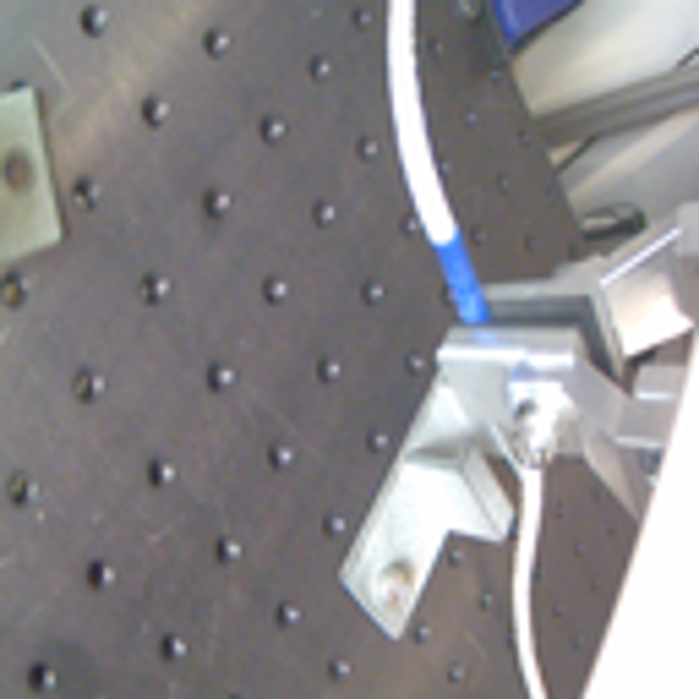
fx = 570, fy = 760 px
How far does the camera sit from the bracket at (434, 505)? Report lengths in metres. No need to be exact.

0.18 metres

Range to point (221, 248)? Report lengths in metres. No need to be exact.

0.15 metres

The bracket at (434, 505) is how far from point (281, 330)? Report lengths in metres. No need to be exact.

0.07 metres

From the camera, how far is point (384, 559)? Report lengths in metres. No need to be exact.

0.17 metres

